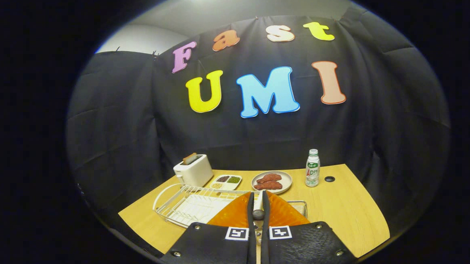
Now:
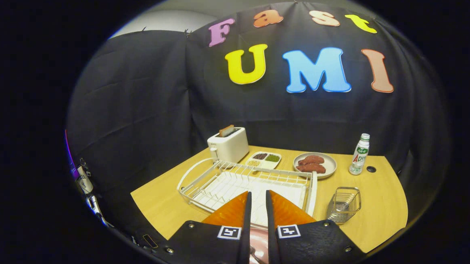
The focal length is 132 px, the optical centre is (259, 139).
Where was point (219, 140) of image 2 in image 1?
[183, 168]
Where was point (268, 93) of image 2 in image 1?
[223, 120]
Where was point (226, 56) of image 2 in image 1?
[187, 84]
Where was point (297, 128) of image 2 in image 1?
[253, 150]
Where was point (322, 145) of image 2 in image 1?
[278, 163]
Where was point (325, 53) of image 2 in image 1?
[275, 74]
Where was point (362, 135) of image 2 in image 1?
[310, 151]
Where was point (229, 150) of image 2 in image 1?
[193, 175]
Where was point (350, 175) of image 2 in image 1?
[307, 187]
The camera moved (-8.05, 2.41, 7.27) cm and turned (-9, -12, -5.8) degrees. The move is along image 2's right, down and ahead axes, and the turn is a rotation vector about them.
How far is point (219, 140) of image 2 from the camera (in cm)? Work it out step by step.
Match in image 1: (183, 168)
Lens distortion: too large to triangulate
Depth by eye: about 57.2 cm
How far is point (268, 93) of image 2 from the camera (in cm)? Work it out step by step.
Match in image 1: (223, 120)
Lens distortion: too large to triangulate
Depth by eye: about 70.8 cm
